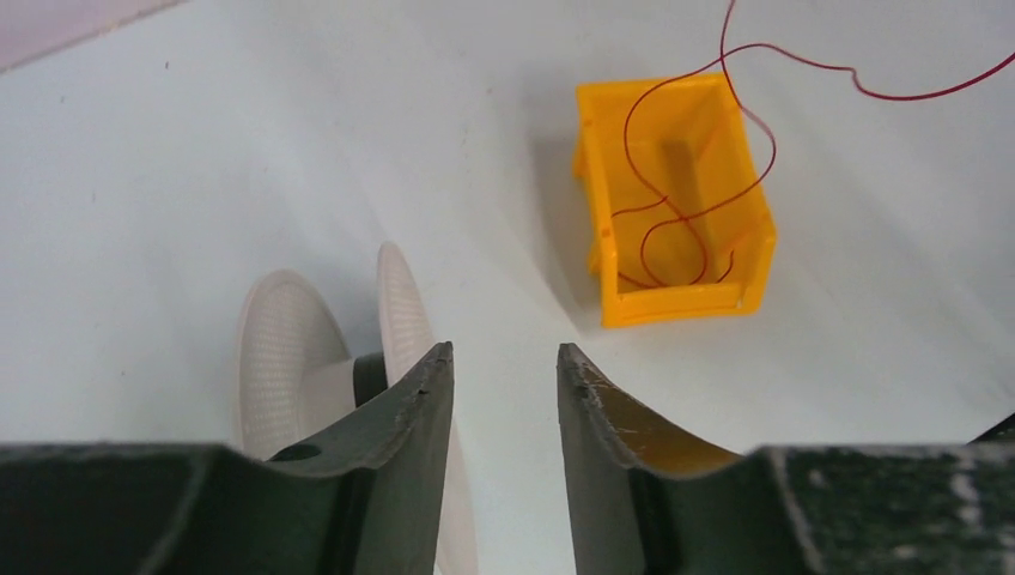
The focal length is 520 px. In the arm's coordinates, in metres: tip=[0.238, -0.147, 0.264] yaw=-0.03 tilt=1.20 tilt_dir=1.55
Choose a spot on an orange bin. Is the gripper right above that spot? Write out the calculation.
Orange bin: pixel (685, 131)
Spot straight below the gripper: (514, 421)
Gap right in the image: about 0.148 m
Gap up in the image: about 0.241 m
Image right, in the arm's axes = (cos(yaw), sin(yaw)) = (cos(-0.03), sin(-0.03)) = (1.000, -0.030)
Image up, in the arm's axes = (-sin(yaw), cos(yaw)) = (0.030, 1.000)
Move = gap right * image right + gap up * image up = 0.148 * (1.000, -0.030) + 0.241 * (0.030, 1.000) = (0.155, 0.237) m
Goal = tip + move = (0.238, -0.147) + (0.155, 0.237) = (0.393, 0.090) m
Distance to move = sqrt(0.155^2 + 0.237^2) = 0.283 m
Lined up (within 0.02 m)? 0.283 >= 0.02, so no
